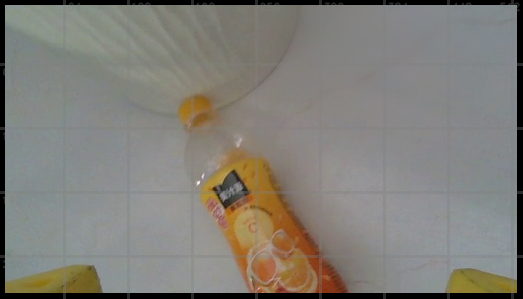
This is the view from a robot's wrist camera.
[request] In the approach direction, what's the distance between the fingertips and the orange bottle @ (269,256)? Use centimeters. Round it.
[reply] 11
